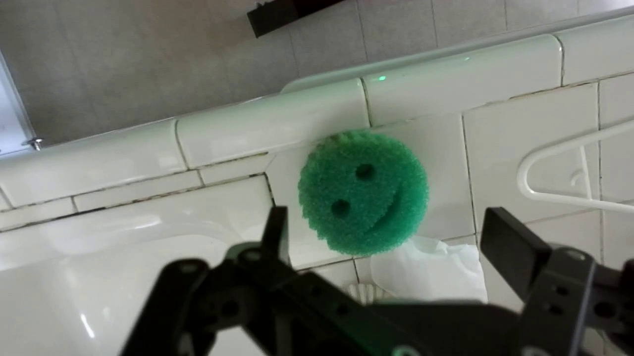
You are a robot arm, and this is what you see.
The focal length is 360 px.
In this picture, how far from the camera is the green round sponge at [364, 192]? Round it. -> About 27 cm.
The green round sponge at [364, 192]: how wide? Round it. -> About 10 cm.
